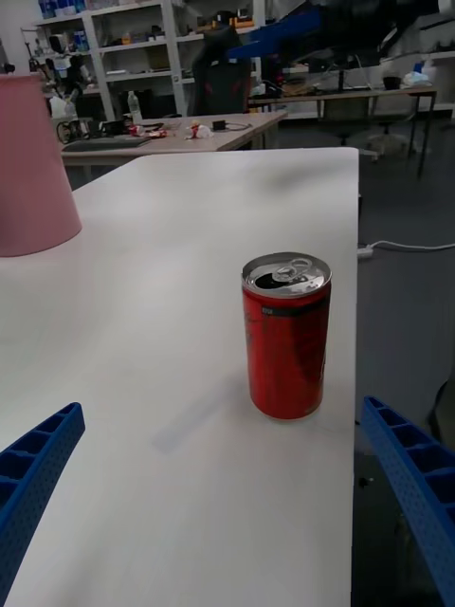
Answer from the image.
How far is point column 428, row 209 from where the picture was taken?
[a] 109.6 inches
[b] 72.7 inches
a
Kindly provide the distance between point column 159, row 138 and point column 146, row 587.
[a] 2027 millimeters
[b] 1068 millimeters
a
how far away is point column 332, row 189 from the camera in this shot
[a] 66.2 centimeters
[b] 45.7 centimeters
a
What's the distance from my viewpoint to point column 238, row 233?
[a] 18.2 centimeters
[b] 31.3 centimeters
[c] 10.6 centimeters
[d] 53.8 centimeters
d
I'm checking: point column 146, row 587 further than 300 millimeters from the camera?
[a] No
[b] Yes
a
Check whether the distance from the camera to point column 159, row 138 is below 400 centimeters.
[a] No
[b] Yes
b
